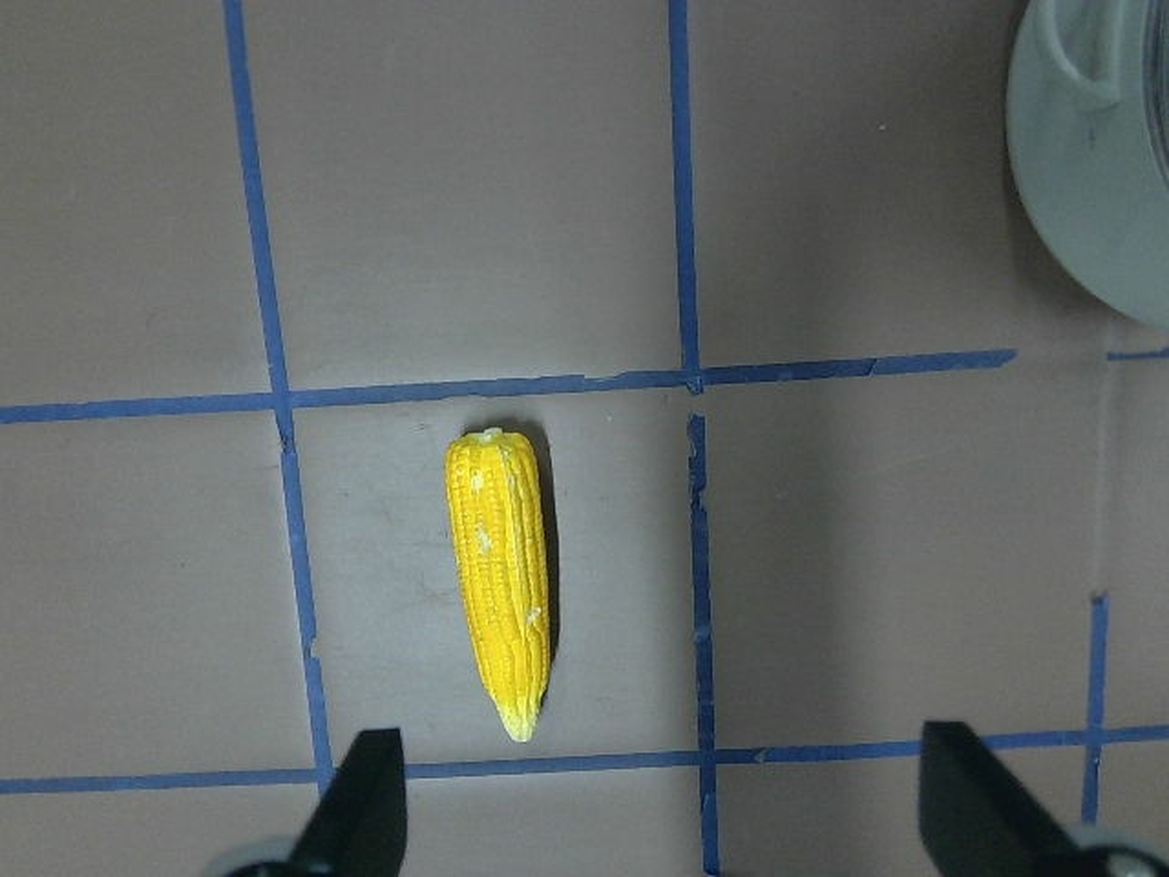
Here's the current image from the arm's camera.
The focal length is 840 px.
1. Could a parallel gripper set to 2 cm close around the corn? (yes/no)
no
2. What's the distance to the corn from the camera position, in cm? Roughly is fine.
45
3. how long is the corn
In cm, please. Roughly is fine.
19
